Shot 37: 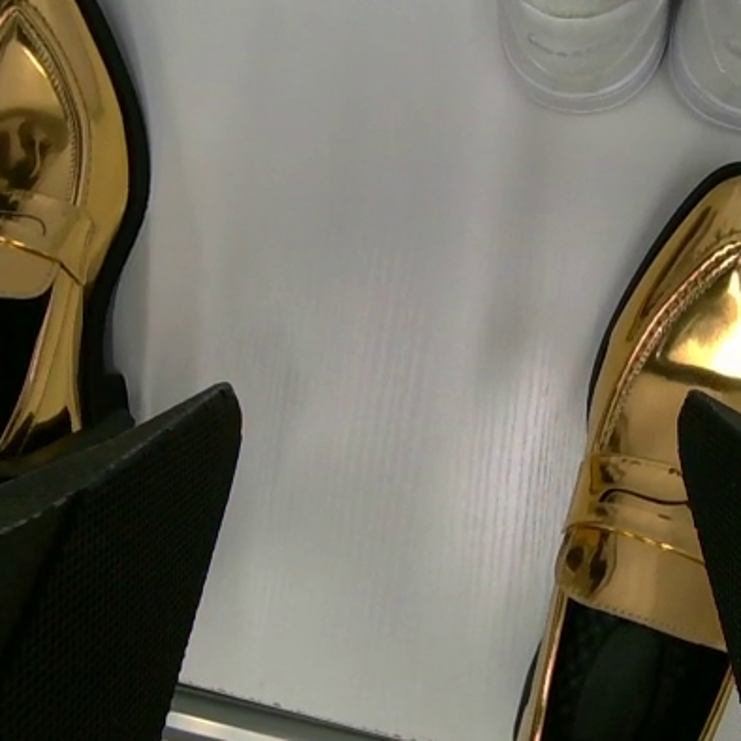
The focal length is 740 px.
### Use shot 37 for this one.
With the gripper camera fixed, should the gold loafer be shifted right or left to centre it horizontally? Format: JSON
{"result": "left"}

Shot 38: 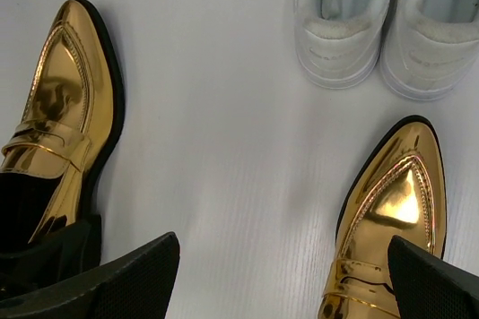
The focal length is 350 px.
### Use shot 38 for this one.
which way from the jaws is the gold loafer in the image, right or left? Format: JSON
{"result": "left"}

